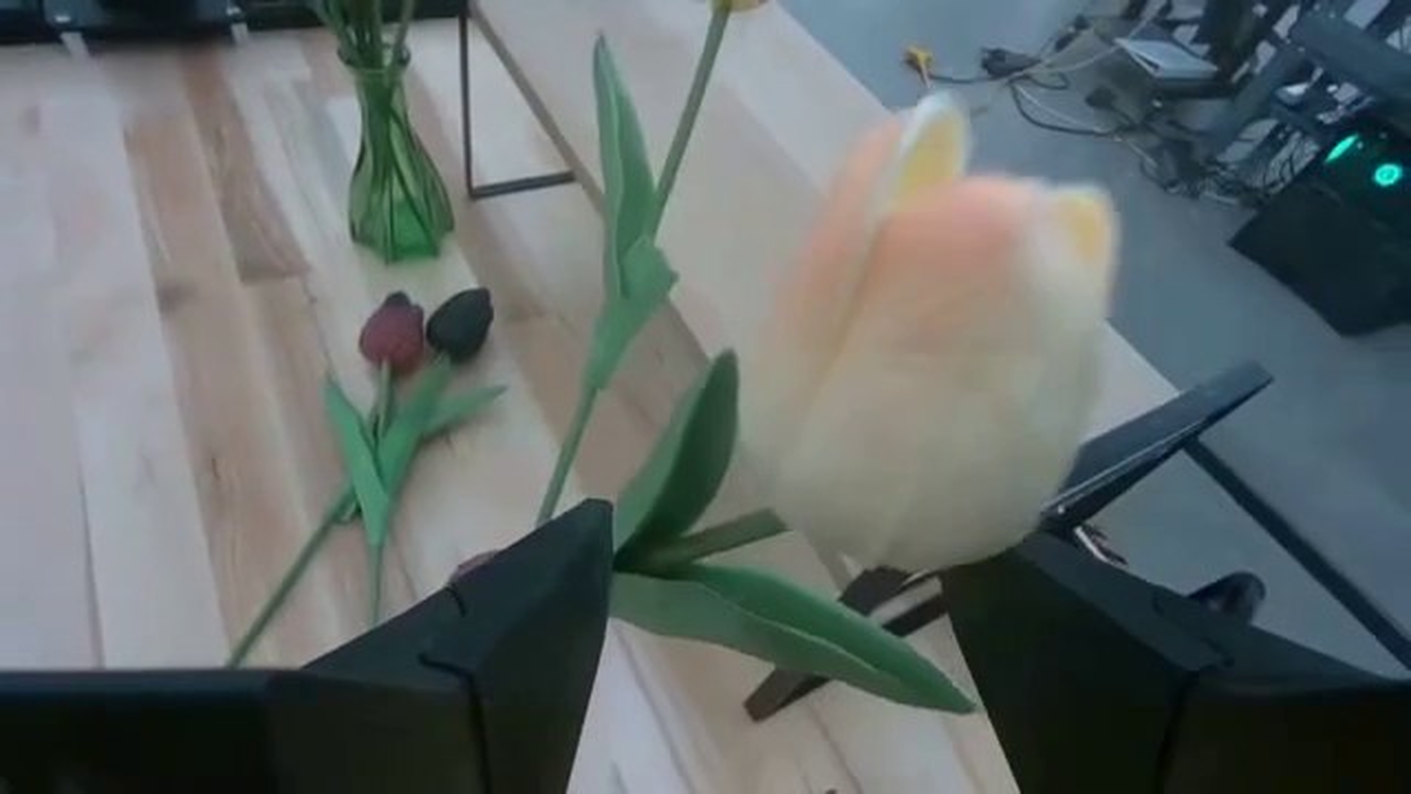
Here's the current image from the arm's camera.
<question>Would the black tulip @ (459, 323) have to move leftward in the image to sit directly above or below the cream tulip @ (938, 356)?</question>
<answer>no</answer>
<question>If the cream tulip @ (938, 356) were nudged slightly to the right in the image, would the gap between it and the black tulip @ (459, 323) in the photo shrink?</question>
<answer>no</answer>
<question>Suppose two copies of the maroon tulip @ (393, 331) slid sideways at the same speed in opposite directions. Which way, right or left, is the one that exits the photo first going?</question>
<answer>left</answer>
